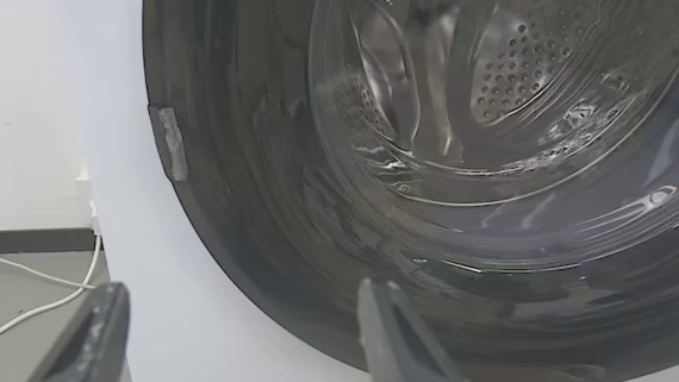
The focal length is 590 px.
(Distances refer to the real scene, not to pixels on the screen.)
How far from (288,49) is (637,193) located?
0.28 meters

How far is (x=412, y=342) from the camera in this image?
82 millimetres

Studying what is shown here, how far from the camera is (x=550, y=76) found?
17.98 inches

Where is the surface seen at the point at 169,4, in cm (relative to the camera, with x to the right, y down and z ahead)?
(-9.7, -10.6, 33.5)

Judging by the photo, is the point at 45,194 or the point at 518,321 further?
the point at 45,194

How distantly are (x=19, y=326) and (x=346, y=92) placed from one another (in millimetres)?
800

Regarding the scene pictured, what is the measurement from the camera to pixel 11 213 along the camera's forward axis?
109.7 cm

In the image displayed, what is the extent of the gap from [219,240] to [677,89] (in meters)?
0.34

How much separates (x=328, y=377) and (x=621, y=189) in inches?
10.86

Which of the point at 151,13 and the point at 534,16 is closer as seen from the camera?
the point at 151,13

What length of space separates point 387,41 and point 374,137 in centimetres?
6.7

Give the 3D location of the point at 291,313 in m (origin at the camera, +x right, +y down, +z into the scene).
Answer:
(-0.036, 0.091, 0.431)

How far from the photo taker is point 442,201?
46.8cm

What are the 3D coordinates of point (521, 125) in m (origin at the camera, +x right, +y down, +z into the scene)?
(0.133, -0.048, 0.469)

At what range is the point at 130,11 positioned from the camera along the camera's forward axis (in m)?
0.35

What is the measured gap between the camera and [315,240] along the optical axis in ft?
1.37

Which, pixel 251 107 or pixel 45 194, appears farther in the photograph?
pixel 45 194

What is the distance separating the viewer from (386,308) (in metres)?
0.09

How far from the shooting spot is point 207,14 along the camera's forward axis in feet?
1.12

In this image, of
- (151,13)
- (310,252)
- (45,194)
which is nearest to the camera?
(151,13)

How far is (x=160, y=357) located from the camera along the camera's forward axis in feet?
1.58

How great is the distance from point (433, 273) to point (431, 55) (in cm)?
15.6

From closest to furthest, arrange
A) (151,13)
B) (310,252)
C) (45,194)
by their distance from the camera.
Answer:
(151,13) < (310,252) < (45,194)
